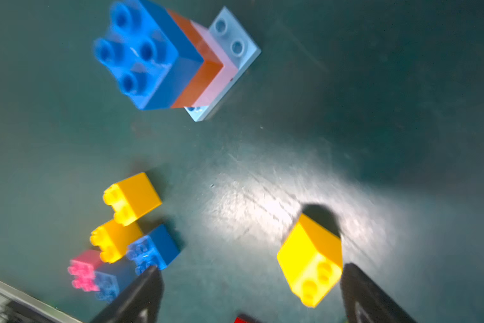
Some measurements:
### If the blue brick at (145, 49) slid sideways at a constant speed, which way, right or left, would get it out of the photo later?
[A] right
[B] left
A

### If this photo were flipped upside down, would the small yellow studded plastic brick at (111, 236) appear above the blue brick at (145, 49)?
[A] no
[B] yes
B

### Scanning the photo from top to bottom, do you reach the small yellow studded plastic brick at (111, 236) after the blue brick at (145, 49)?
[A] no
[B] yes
B

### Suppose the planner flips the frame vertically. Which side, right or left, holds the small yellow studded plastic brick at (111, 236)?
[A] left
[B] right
A

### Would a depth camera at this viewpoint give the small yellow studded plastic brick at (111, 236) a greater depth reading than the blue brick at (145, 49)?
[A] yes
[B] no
A

